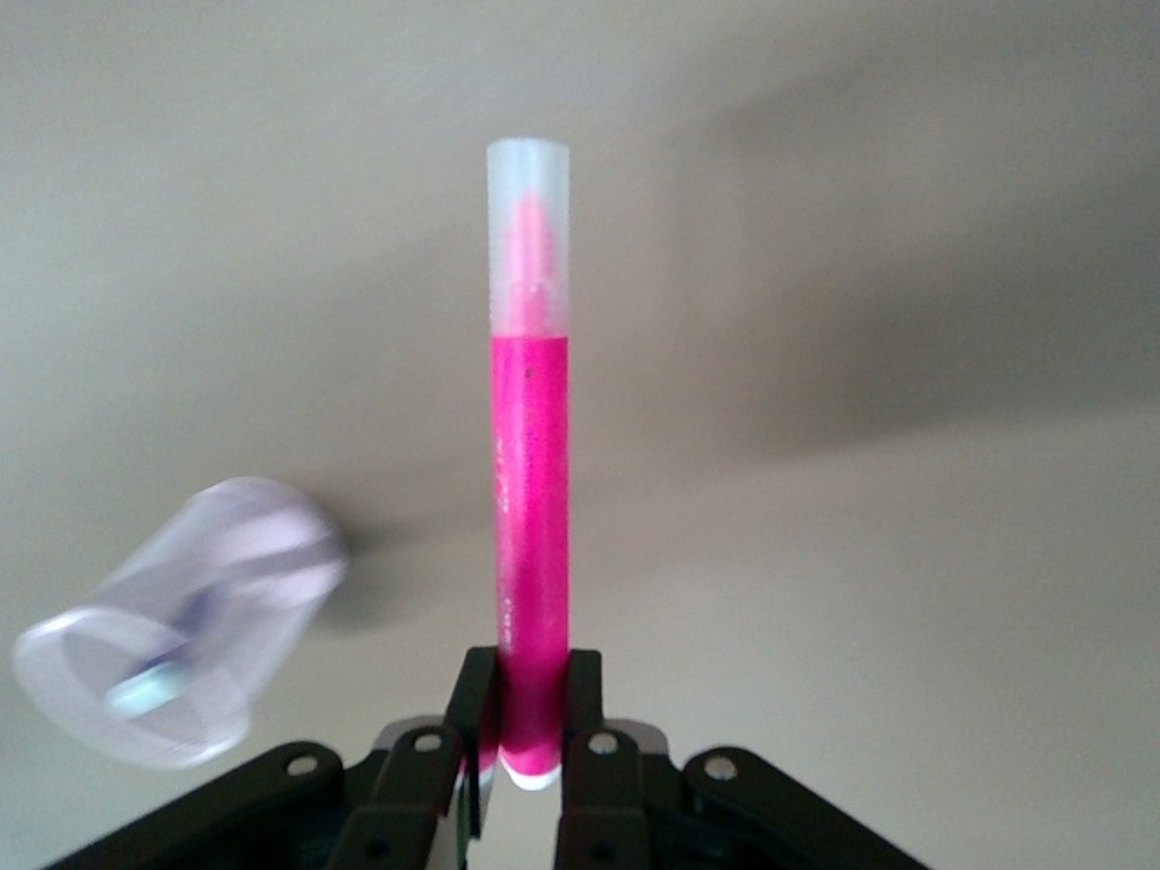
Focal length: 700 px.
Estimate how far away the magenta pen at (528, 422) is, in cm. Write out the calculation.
True size: about 13.0 cm
Edge pixels: (528, 140), (528, 787)
Apparent size = 787 - 140 = 647 px
Depth = focal length * true size / apparent size = 700 * 13.0 / 647 = 14.1 cm
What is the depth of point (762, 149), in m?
0.23
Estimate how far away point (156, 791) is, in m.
0.56
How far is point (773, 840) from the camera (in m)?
0.09
